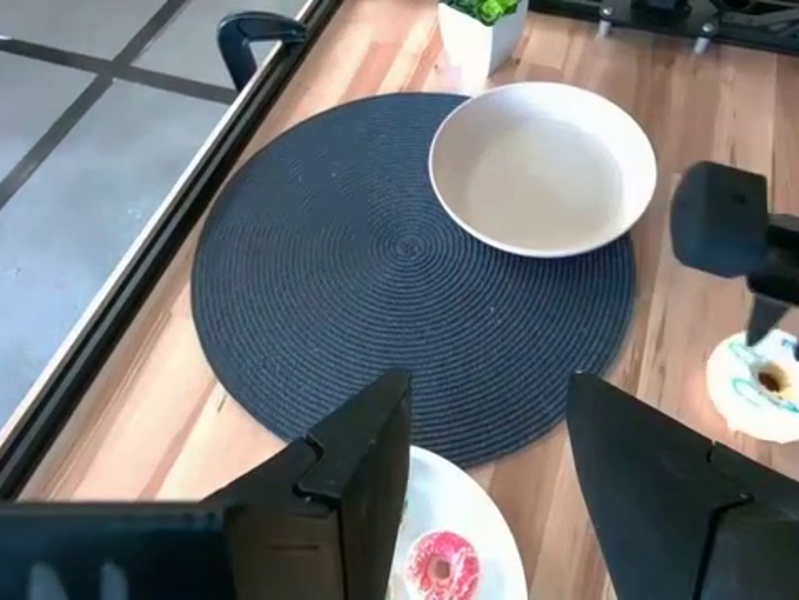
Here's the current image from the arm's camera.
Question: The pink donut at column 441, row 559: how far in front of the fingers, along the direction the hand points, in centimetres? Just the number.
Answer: 16.9

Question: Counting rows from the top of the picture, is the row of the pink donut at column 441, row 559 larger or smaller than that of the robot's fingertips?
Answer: larger

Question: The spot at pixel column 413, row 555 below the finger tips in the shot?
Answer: yes

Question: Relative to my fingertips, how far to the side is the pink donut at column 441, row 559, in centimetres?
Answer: 1.7 left

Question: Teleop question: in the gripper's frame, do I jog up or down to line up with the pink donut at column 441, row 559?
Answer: down

